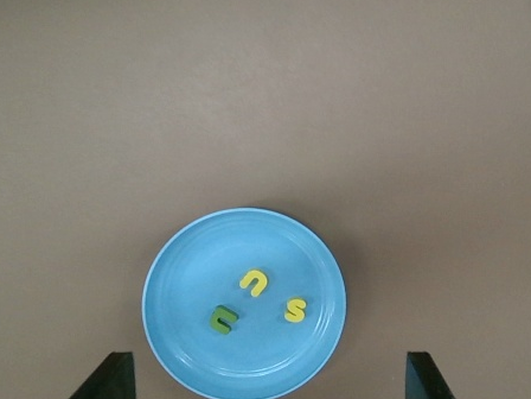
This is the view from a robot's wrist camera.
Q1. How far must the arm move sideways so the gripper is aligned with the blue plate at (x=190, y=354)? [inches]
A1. 4.0 in to the left

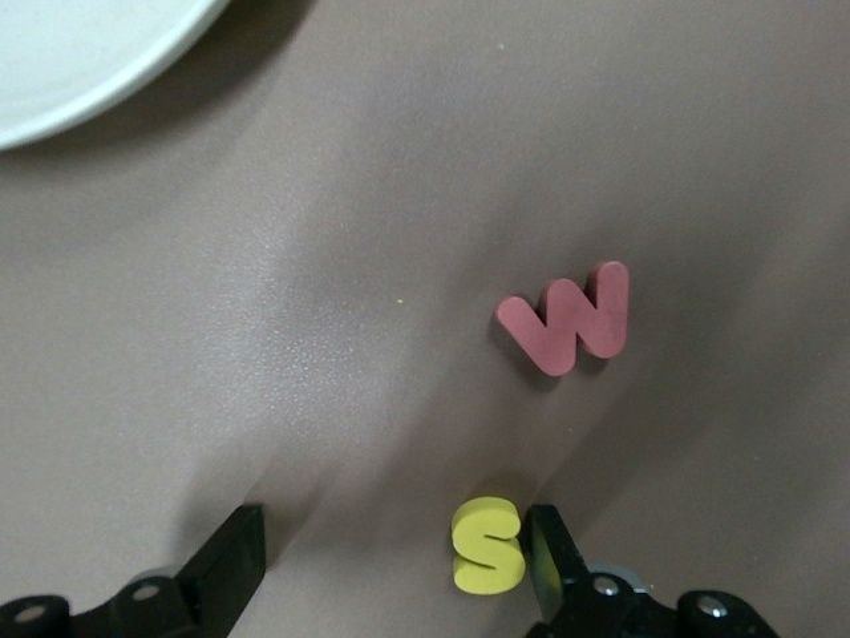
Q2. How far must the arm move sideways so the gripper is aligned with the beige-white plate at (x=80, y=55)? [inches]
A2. 2.8 in to the left

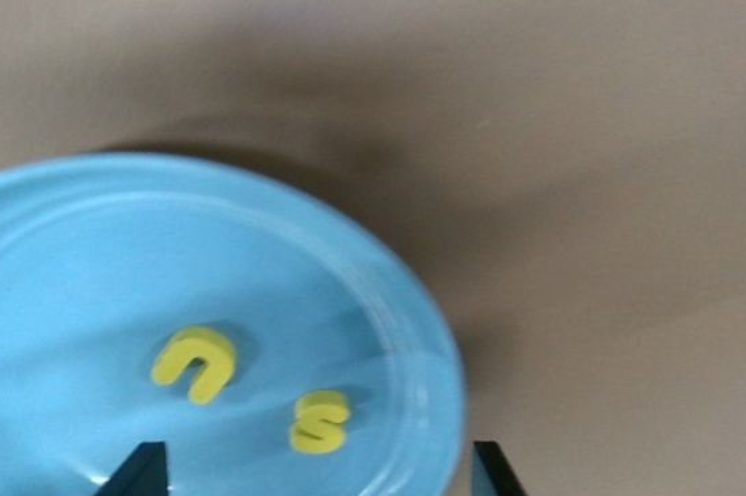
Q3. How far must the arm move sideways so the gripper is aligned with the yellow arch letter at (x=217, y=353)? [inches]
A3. 1.4 in to the left

